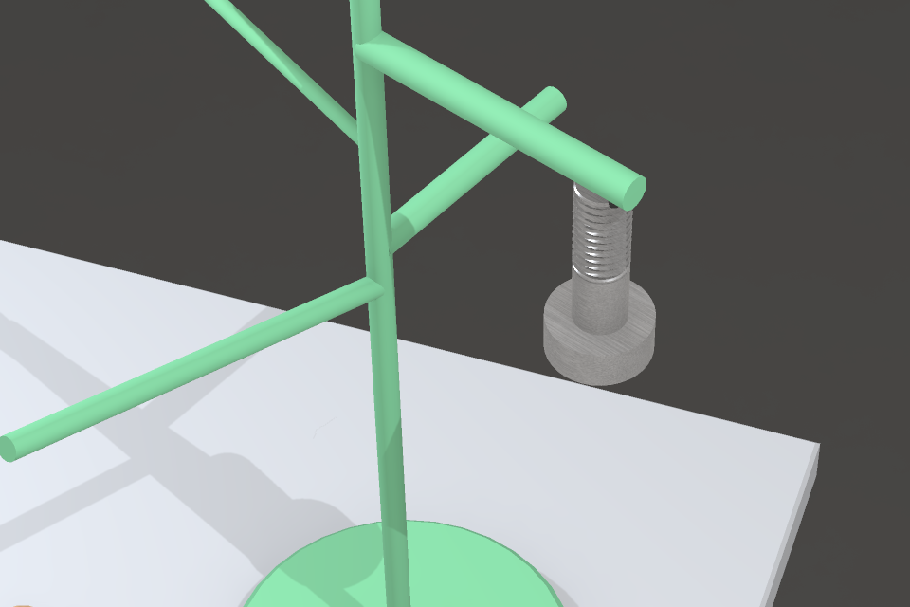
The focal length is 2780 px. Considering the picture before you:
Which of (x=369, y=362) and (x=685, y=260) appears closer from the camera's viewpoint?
(x=369, y=362)

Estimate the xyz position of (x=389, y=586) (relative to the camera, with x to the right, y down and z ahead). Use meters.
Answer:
(-0.027, 0.117, 1.148)

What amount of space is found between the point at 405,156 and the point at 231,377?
1166mm

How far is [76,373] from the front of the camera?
1.323 m

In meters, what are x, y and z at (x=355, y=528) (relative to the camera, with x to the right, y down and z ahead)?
(-0.044, 0.100, 1.235)

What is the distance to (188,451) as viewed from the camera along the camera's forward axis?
1.288 meters

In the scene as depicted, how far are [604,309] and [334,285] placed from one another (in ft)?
4.750

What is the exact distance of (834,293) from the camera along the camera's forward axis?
2.348 m

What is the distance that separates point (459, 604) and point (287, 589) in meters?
0.075

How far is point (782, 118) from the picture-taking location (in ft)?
8.187

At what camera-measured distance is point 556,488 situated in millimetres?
1269

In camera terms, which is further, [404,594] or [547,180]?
[547,180]

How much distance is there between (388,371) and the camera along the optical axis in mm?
1048

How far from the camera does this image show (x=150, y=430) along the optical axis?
1298 millimetres

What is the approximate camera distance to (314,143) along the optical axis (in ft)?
8.151

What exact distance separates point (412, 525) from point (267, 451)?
0.298ft

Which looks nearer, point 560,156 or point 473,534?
point 560,156

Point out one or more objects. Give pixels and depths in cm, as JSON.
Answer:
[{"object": "bolt", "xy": [599, 301], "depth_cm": 92.2}]
